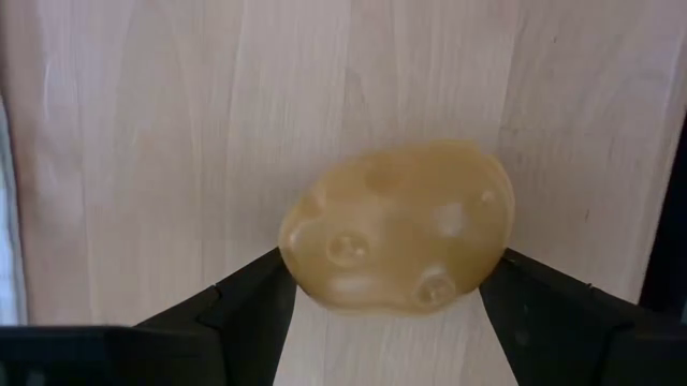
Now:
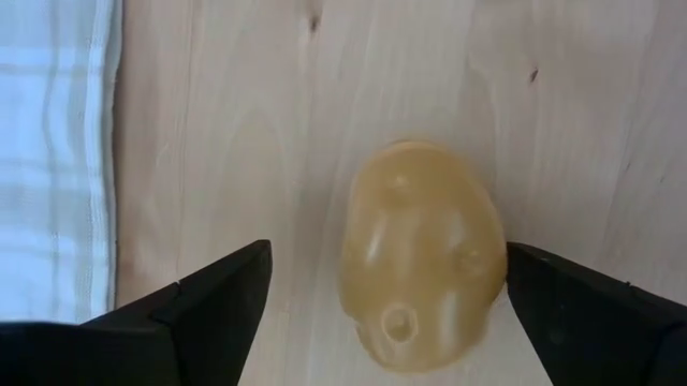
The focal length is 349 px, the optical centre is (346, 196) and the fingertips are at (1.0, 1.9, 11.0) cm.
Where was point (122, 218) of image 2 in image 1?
[16, 133]
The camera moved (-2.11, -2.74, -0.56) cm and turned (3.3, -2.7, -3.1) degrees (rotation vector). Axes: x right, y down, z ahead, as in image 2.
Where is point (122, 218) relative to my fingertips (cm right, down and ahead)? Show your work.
Same point in image 1: (16, 133)
Lens distortion: small
Without the rotation = (16, 133) rotated by (-3.3, 2.7, 3.1) degrees = (52, 139)
Disparity in y = 139 − 218 = -79 px
Pixels from centre = 139 − 196 = -57 px
Depth = (focal length × move down − pixels from centre × move ahead) ÷ disparity = (349 × (-2.74) − (-57) × (-0.56)) ÷ (-79) = (-956.26 − 31.92) ÷ (-79) = -988.18 ÷ (-79) = 12.5 cm
Right of the camera = (x − centre x) × depth ÷ focal length = (122 − 346) × 12.5 ÷ 349 = -8.0 cm
Down from the camera = (y − centre y) × depth ÷ focal length = (218 − 196) × 12.5 ÷ 349 = 0.8 cm
Offset = (right, down, depth) − fingertips = (-8.0, 0.8, 12.5) − (1.0, 1.9, 11.0) = (-9.0, -1.1, 1.5) cm
Between the fingers? no
